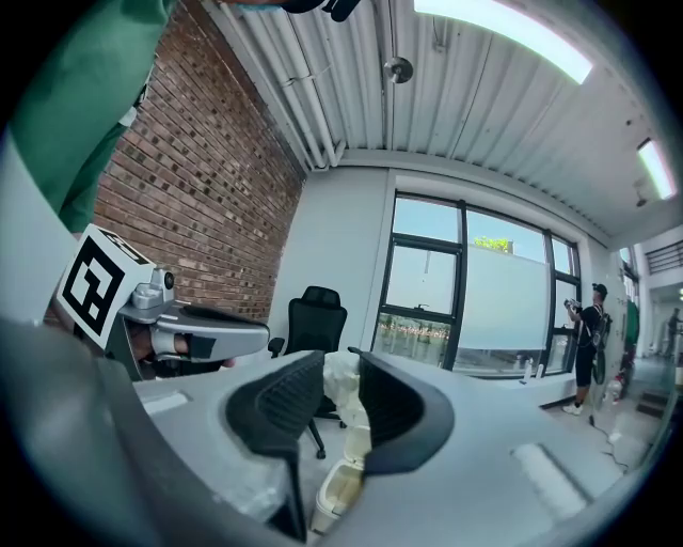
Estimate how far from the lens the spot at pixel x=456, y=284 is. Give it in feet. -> The spot at pixel x=456, y=284 sits about 5.3 feet away.
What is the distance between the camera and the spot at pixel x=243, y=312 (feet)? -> That's 4.2 feet.
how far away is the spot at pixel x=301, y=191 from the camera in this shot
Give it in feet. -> Depth: 6.1 feet.
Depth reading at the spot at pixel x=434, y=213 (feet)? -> I'd say 6.0 feet.
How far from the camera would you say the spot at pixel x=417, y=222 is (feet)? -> Close to 6.0 feet.
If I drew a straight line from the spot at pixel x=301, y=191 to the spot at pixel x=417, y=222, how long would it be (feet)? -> The distance is about 4.9 feet.
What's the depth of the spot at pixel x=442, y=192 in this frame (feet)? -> 5.6 feet.
